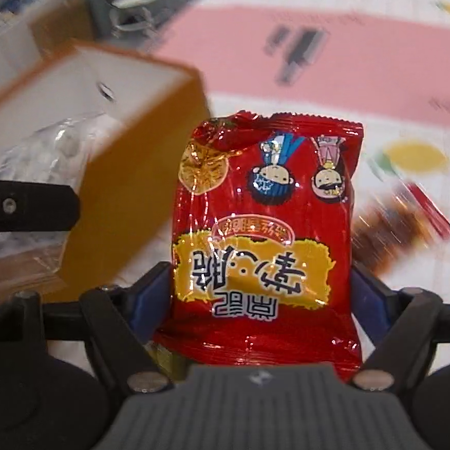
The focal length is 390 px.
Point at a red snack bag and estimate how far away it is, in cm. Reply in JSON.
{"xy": [263, 207], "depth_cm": 13.8}
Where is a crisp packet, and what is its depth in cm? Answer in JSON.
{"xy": [402, 221], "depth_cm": 30.6}
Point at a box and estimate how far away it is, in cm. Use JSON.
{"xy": [129, 184], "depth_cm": 28.0}
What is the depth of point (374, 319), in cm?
10.4
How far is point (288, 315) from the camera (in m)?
0.125
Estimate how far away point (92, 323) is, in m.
0.073
